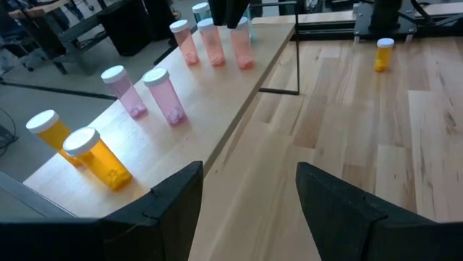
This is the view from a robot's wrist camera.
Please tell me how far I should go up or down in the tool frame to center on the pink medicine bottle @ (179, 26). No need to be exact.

In the wrist camera image, the vertical offset of the pink medicine bottle @ (179, 26) from the gripper's pointing line is 0.08 m up.

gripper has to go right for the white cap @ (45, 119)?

No.

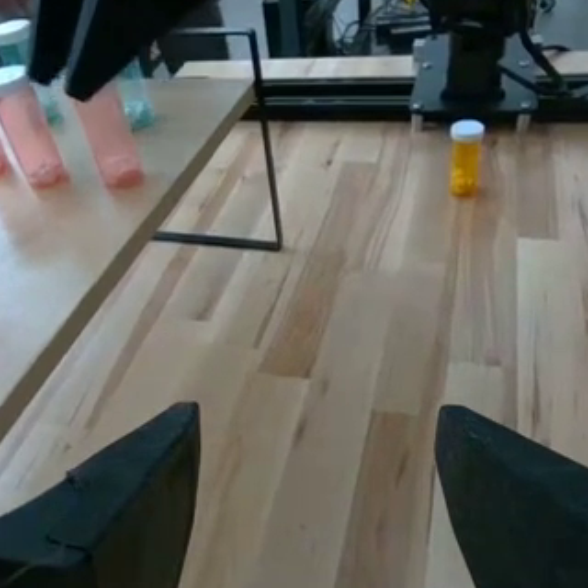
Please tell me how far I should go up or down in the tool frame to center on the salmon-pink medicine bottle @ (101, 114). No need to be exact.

In the wrist camera image, the vertical offset of the salmon-pink medicine bottle @ (101, 114) from the gripper's pointing line is 0.06 m up.

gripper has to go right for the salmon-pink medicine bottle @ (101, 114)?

No.

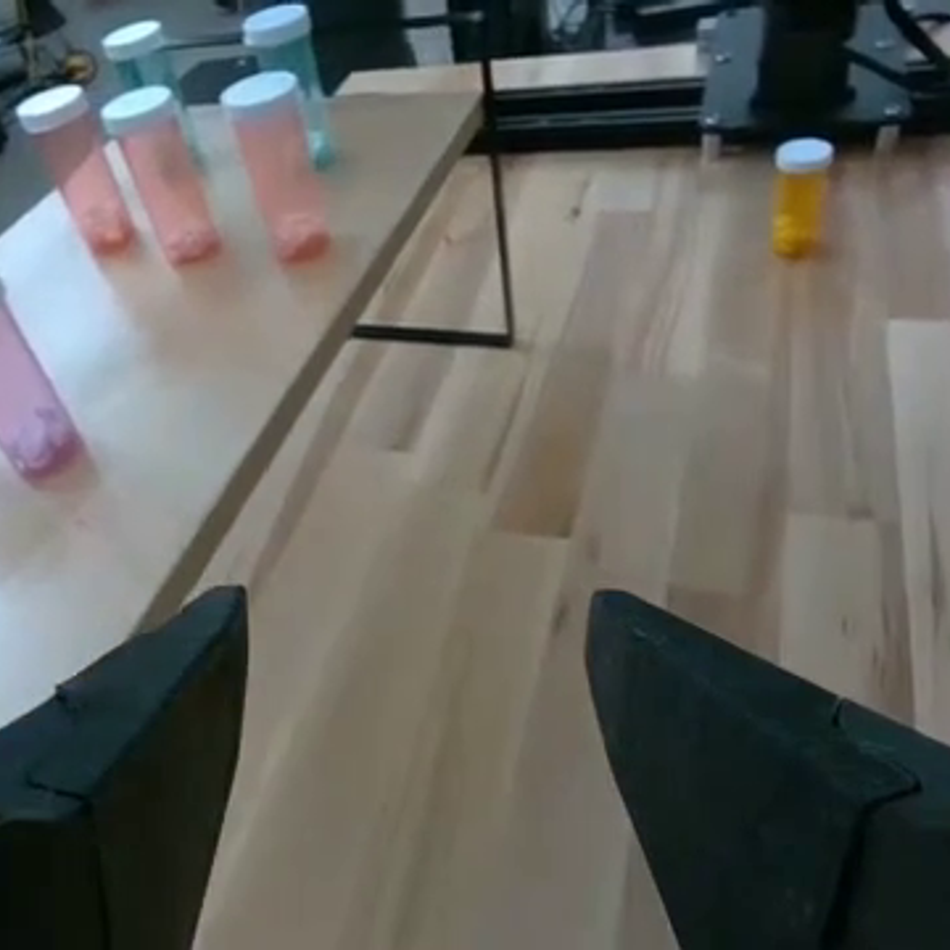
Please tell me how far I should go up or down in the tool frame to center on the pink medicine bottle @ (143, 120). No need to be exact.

In the wrist camera image, the vertical offset of the pink medicine bottle @ (143, 120) from the gripper's pointing line is 0.07 m up.

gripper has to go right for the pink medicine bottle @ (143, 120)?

No.

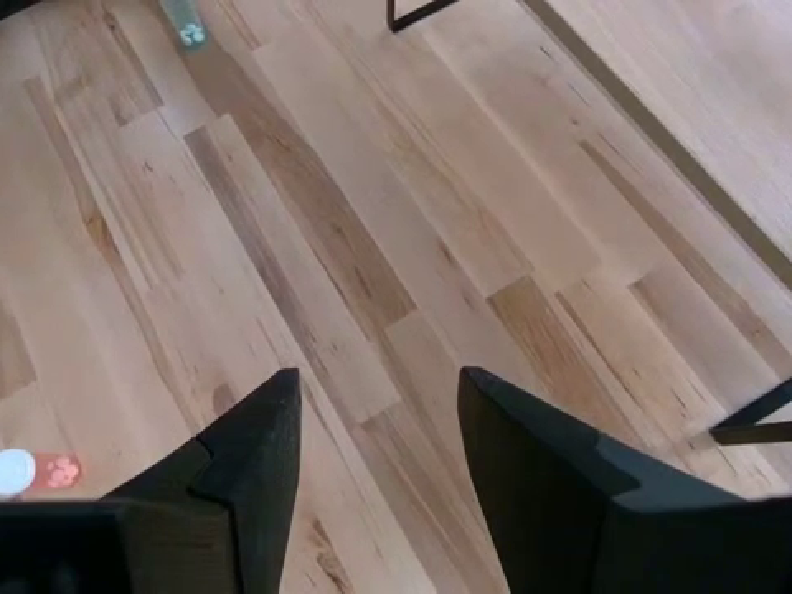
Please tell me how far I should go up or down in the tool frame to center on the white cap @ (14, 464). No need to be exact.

In the wrist camera image, the vertical offset of the white cap @ (14, 464) from the gripper's pointing line is 0.15 m down.

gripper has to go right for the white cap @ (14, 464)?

No.

